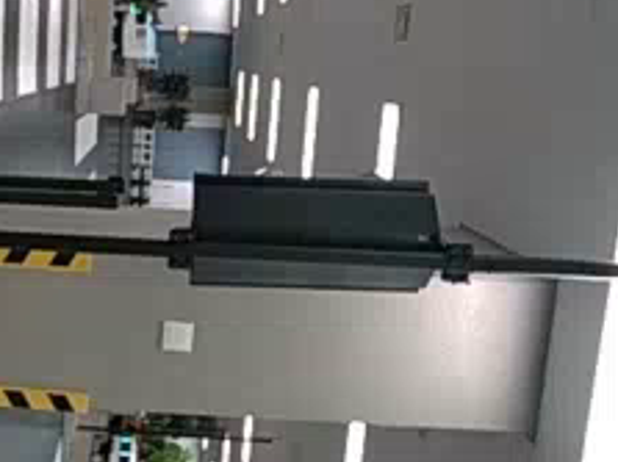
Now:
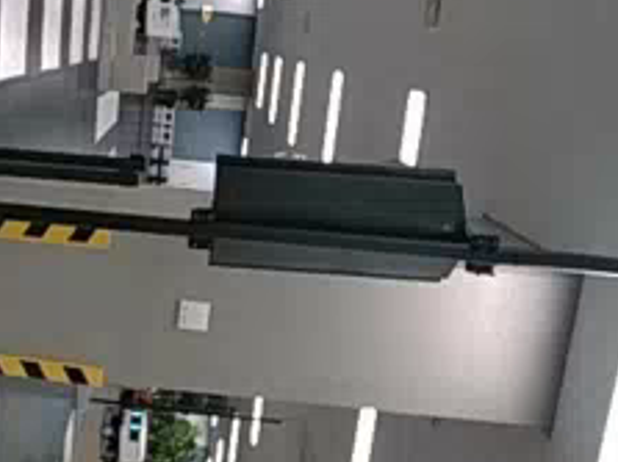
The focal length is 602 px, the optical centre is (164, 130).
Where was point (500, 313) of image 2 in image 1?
[479, 322]
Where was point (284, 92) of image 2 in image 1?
[261, 109]
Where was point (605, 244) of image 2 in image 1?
[576, 248]
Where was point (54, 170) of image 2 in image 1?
[32, 195]
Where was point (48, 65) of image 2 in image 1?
[25, 89]
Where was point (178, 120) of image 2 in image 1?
[158, 140]
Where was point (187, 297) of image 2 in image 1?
[170, 318]
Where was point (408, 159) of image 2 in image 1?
[385, 171]
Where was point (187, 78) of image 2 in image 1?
[165, 99]
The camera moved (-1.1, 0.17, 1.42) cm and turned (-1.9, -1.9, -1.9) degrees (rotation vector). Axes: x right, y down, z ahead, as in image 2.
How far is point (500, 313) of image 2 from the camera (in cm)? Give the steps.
In image 1: (479, 322)
Lens distortion: small
Corrected for the turn = (479, 322) rotated by (1.9, 1.9, 1.9) degrees = (495, 314)
Shift in x = 495 - 500 = -5 px, too small to triangulate
Depth by eye ~ 243.6 cm
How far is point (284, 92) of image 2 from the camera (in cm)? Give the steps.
In image 1: (261, 109)
Lens distortion: small
Corrected for the turn = (261, 109) rotated by (1.9, 1.9, 1.9) degrees = (283, 92)
Shift in x = 283 - 284 = -1 px, too small to triangulate
Depth by eye ~ 920.9 cm
